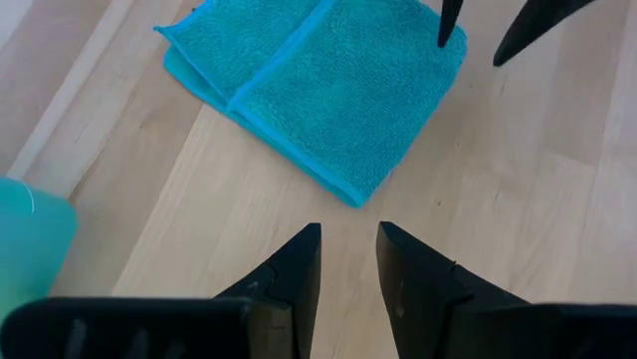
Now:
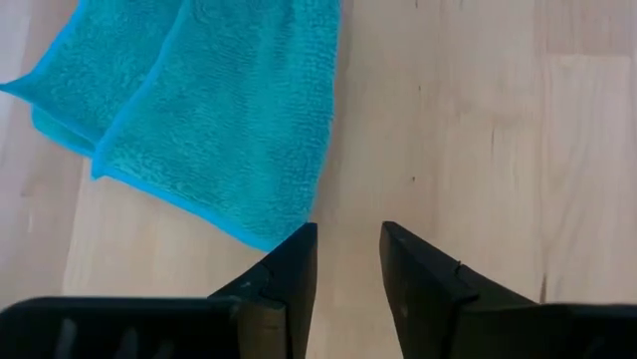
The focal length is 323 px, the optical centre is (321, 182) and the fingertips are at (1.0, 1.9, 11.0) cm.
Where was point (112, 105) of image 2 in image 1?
[232, 65]
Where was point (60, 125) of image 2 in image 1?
[192, 68]
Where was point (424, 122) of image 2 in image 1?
[456, 167]
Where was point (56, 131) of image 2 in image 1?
[183, 73]
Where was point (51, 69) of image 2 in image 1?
[192, 26]
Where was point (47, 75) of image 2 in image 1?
[188, 30]
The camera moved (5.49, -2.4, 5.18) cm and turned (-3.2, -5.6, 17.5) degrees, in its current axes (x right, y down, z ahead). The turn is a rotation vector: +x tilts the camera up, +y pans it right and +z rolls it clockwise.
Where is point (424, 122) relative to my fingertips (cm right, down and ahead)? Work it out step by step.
Same point in image 1: (456, 167)
Lens distortion: small
Corrected for the turn = (456, 167) rotated by (3.2, 5.6, -17.5) degrees = (481, 101)
Parallax in x = 481 − 424 = 57 px
Pixels from centre = 481 − 321 = 160 px
Depth = (focal length × move right − pixels from centre × move ahead) / parallax = (323 × 5.49 − 160 × 5.18) / 57 = (1773.27 − 828.8) / 57 = 944.47 / 57 = 16.6 cm
Right of the camera = (x − centre x) × depth / focal length = (424 − 321) × 16.6 / 323 = 5.3 cm
Down from the camera = (y − centre y) × depth / focal length = (122 − 182) × 16.6 / 323 = -3.1 cm
Offset = (right, down, depth) − fingertips = (5.3, -3.1, 16.6) − (1.0, 1.9, 11.0) = (4.3, -5.0, 5.6) cm
Between the fingers? no
